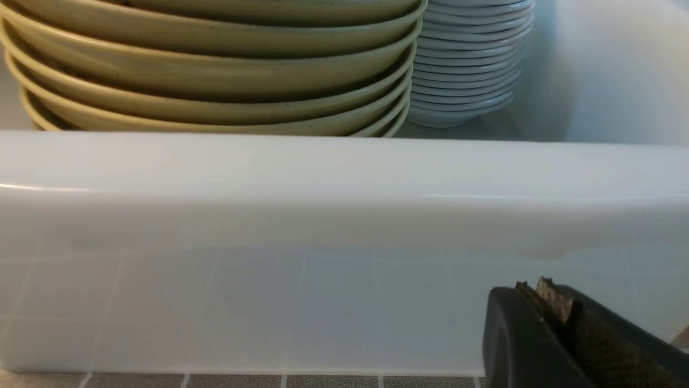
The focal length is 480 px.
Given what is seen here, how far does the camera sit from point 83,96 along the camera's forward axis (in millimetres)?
179

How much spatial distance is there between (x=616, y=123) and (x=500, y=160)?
8.35 inches

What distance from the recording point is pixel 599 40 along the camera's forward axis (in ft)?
1.039

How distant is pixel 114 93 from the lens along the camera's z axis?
0.573 ft

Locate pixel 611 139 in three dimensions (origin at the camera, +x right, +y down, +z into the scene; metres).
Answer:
(0.160, -0.036, 0.296)

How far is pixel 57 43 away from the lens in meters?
0.170

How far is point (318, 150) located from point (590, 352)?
0.242ft

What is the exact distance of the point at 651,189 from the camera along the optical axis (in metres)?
0.119

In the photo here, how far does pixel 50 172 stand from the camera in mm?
114

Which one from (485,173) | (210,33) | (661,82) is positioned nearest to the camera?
(485,173)

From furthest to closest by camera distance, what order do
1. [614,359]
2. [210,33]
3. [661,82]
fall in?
[661,82] → [210,33] → [614,359]

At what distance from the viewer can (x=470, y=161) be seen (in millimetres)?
122

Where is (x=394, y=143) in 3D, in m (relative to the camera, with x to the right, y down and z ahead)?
(0.013, -0.015, 0.128)

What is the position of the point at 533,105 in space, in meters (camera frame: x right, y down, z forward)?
(0.151, -0.076, 0.395)

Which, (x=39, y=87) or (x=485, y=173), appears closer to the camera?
(x=485, y=173)

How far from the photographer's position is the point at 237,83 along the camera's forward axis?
17.9 centimetres

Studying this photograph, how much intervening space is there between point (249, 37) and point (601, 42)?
0.250 metres

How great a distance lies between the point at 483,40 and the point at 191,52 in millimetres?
237

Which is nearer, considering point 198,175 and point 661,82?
point 198,175

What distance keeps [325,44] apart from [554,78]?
0.811ft

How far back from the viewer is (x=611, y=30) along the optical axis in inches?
12.08

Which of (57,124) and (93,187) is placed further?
(57,124)
